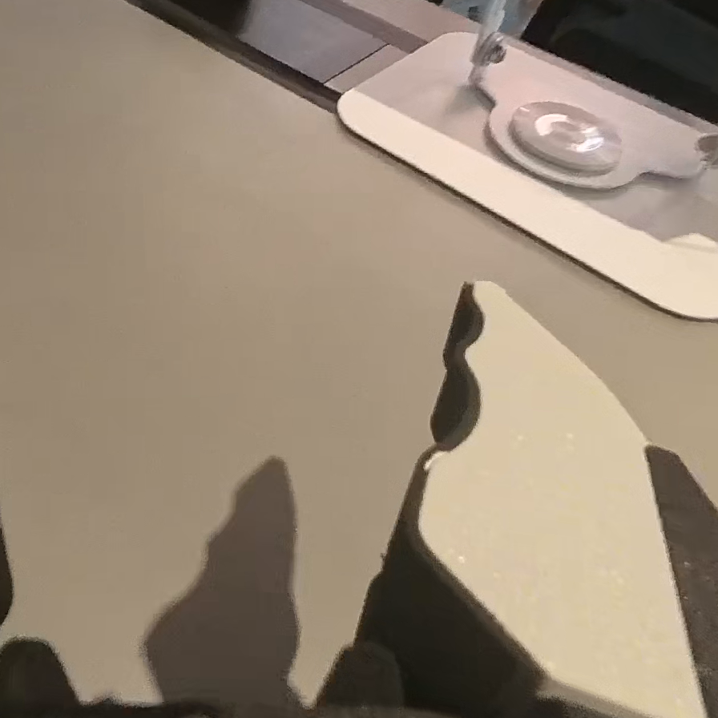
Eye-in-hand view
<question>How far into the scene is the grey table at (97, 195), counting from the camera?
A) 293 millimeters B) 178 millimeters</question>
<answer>A</answer>
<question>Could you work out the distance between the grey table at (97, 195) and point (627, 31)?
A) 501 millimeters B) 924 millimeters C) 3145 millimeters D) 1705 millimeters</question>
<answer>B</answer>
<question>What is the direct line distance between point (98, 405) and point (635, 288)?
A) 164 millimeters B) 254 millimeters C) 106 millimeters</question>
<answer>B</answer>
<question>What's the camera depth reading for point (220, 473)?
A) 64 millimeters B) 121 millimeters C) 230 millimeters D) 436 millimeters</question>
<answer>C</answer>
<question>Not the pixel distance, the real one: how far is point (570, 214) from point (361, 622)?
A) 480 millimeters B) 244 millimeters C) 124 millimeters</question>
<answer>B</answer>
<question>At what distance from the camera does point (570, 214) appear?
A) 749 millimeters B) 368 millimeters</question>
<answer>B</answer>
